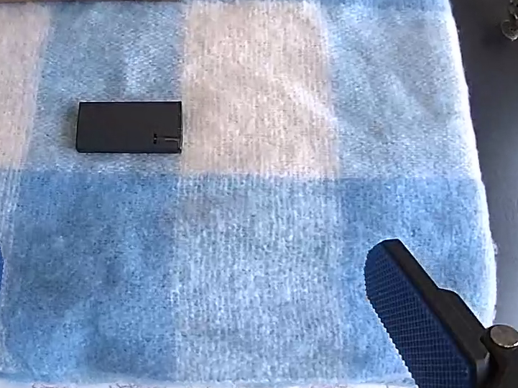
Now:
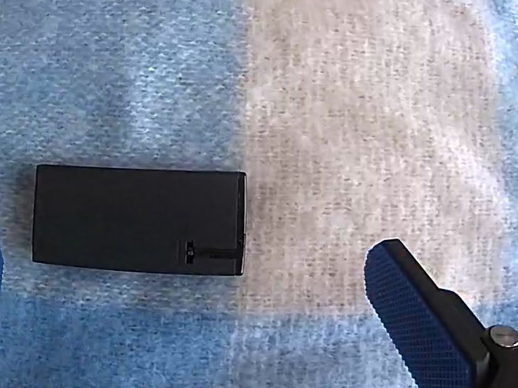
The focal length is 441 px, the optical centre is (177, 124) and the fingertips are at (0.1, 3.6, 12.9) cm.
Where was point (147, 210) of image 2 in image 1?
[134, 121]
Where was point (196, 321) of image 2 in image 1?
[158, 177]
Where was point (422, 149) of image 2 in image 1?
[277, 91]
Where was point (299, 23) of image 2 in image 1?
[210, 33]
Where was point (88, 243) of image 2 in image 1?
[104, 139]
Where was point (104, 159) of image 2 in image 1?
[113, 100]
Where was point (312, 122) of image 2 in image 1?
[216, 80]
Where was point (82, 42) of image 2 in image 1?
[101, 46]
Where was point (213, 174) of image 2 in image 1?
[165, 103]
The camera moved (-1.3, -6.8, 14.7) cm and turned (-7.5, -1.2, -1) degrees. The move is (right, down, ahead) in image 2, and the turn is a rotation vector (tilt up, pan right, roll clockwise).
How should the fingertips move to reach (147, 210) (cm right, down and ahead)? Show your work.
In image 1: (134, 121)
Lens distortion: small
Without the rotation = (134, 121) rotated by (7.5, 1.2, 1) degrees = (144, 62)
Disparity in y = 62 − 210 = -148 px
Pixels from centre = 62 − 124 = -62 px
Depth = (focal length × move down − pixels from centre × move ahead) / disparity = (441 × (-6.8) − (-62) × 14.7) / (-148) = (-2998.8 − (-911.4)) / (-148) = -2087.4 / (-148) = 14.1 cm
Right of the camera = (x − centre x) × depth / focal length = (147 − 177) × 14.1 / 441 = -1.0 cm
Down from the camera = (y − centre y) × depth / focal length = (210 − 124) × 14.1 / 441 = 2.7 cm
Offset = (right, down, depth) − fingertips = (-1.0, 2.7, 14.1) − (0.1, 3.6, 12.9) = (-1.1, -0.9, 1.2) cm
Between the fingers? maybe
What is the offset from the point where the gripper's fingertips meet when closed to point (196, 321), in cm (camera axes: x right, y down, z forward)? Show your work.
In image 1: (158, 177)
Lens distortion: too large to triangulate
Estimated depth ≈ 13.5 cm
Right of the camera ≈ 0.6 cm
Down from the camera ≈ 6.5 cm
Offset = (right, down, depth) − fingertips = (0.6, 6.5, 13.5) − (0.1, 3.6, 12.9) = (0.5, 2.9, 0.6) cm
Between the fingers? no
